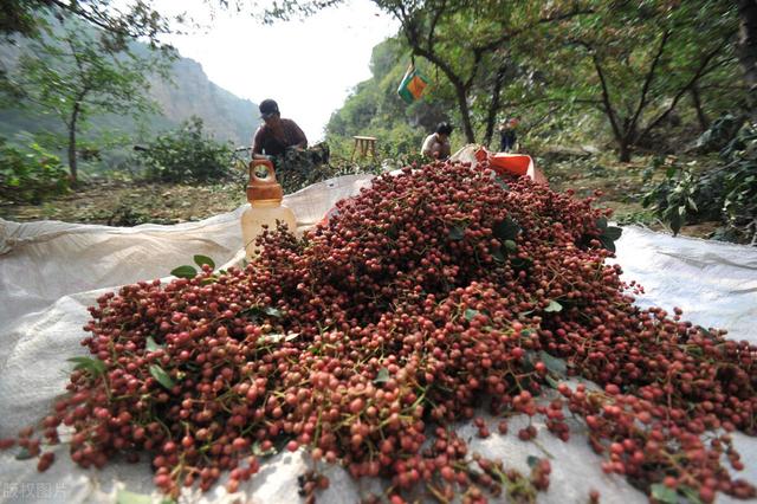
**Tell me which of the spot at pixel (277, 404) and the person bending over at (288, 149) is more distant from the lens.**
person bending over at (288, 149)

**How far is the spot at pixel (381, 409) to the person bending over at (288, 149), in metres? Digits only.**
3.895

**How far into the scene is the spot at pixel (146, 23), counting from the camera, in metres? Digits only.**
4.391

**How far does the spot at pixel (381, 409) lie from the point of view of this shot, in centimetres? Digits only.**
163.6

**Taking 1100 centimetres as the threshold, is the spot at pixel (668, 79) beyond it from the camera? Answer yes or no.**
No.

